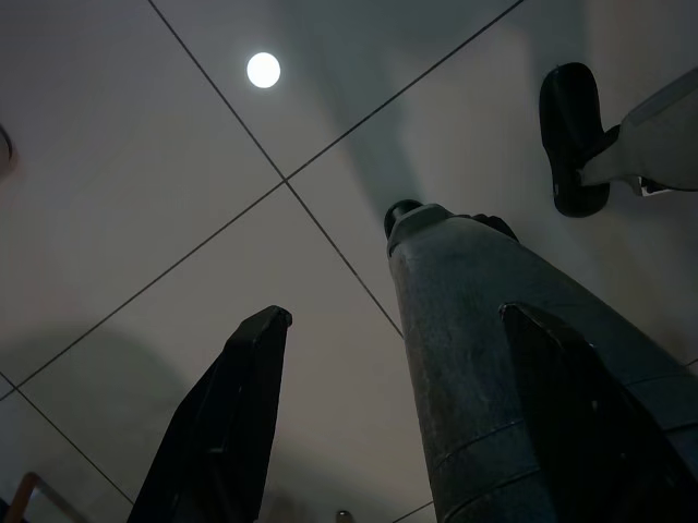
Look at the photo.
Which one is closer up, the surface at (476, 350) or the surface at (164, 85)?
The surface at (476, 350)
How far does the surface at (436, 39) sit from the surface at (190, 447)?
57.7 cm
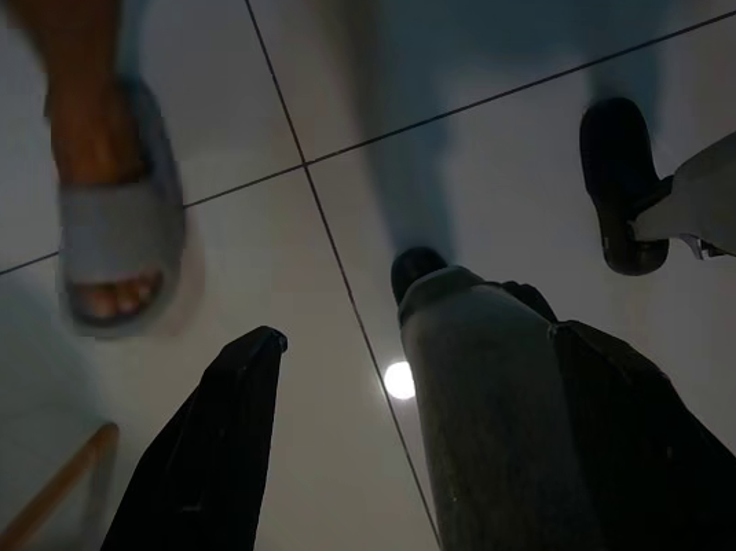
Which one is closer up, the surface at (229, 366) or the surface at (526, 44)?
The surface at (229, 366)
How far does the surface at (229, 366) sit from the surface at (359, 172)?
51.6 cm
